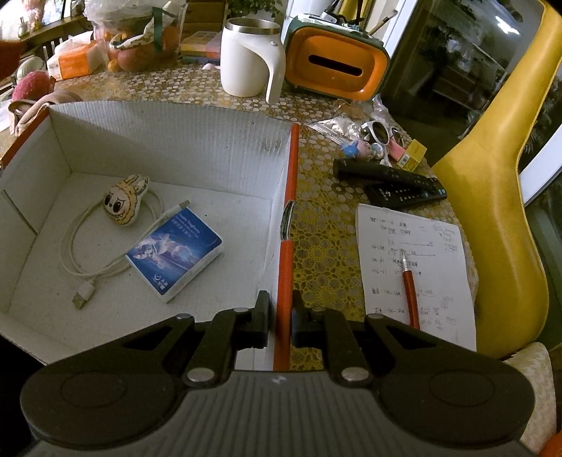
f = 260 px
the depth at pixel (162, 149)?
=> around 0.240 m
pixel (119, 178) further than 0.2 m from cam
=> yes
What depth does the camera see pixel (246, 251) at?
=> around 0.259 m
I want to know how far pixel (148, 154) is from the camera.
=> around 0.245 m
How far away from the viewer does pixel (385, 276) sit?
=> around 0.279 m
